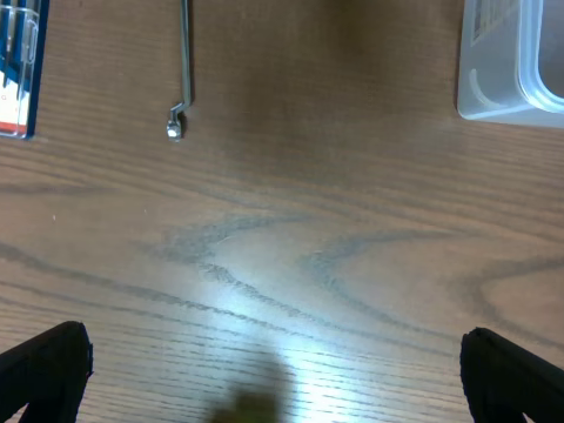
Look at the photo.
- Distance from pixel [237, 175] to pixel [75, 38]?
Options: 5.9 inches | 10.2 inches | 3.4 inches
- 5.9 inches
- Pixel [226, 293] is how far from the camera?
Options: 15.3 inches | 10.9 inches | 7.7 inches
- 10.9 inches
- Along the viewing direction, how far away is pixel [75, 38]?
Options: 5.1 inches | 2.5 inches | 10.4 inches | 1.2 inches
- 10.4 inches
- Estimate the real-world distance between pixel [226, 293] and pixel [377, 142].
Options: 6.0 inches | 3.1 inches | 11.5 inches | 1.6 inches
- 6.0 inches
